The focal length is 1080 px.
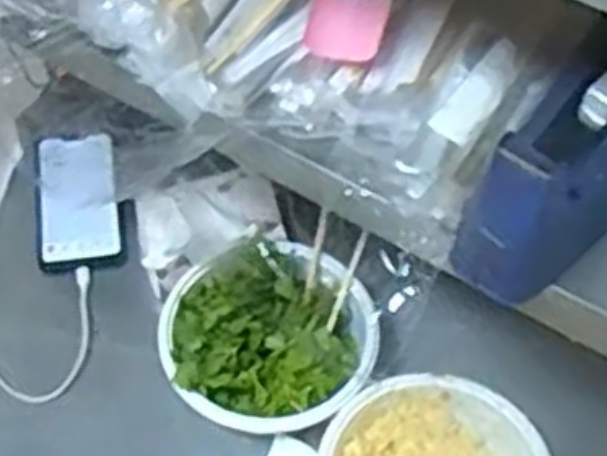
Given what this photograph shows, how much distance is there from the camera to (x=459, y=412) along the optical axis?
0.856 metres

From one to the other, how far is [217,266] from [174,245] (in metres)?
0.040

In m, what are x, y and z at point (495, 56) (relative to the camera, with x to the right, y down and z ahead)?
(0.130, -0.116, 0.738)

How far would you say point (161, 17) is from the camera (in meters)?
0.740

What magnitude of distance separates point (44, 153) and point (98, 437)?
30.6 centimetres

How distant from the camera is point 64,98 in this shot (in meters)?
1.110

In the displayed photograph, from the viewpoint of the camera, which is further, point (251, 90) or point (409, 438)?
point (409, 438)

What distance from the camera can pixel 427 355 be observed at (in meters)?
0.968

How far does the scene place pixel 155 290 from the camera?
90.7 centimetres

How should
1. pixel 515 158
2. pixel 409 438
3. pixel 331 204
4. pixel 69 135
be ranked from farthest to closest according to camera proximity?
pixel 69 135
pixel 409 438
pixel 331 204
pixel 515 158

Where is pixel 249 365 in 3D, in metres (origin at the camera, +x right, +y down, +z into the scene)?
(-0.043, 0.110, 0.858)

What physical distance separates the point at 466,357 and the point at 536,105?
332 millimetres

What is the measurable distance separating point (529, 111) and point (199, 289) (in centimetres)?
32.5

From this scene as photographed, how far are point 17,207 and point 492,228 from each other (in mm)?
533

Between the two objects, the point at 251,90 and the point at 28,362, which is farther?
the point at 28,362

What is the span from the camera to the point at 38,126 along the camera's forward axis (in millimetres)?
1081

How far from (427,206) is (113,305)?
38.7 cm

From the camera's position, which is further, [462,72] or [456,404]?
[456,404]

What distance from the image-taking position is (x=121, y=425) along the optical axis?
34.57 inches

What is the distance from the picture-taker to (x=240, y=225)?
92.3cm

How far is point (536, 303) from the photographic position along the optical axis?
71.8 cm

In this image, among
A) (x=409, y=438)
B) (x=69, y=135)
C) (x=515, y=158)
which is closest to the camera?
(x=515, y=158)

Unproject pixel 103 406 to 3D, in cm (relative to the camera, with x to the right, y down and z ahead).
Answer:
(-16.6, 14.8, 89.0)
